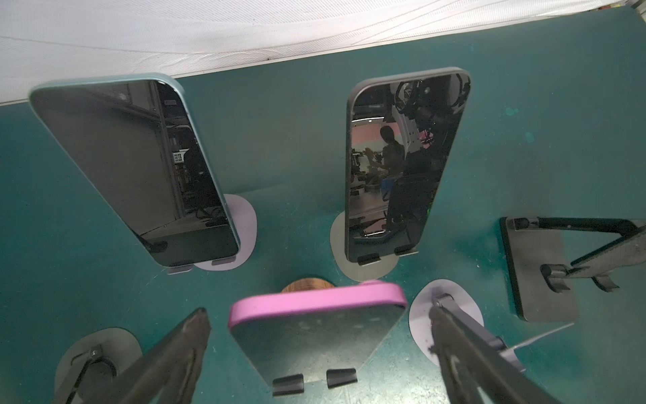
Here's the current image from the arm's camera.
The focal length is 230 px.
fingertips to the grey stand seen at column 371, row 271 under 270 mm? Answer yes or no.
Yes
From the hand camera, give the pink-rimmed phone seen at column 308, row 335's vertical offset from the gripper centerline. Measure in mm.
Down: 10 mm
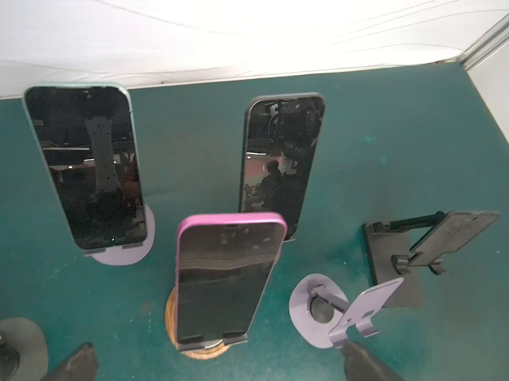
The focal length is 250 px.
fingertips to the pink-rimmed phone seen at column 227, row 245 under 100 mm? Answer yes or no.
Yes
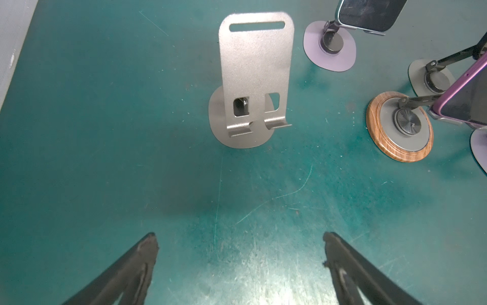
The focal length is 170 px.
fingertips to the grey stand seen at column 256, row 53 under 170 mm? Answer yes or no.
Yes
